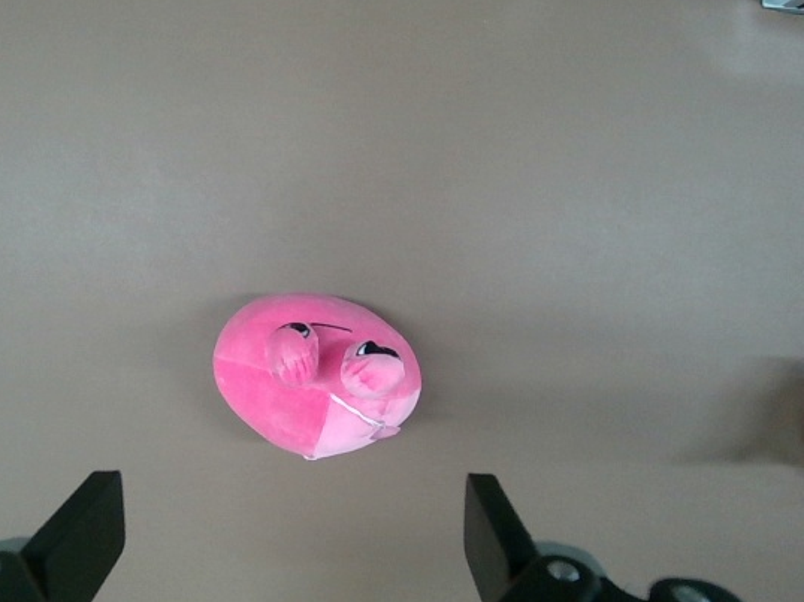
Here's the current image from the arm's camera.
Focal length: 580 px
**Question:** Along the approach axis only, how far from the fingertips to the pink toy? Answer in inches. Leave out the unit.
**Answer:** 11.1

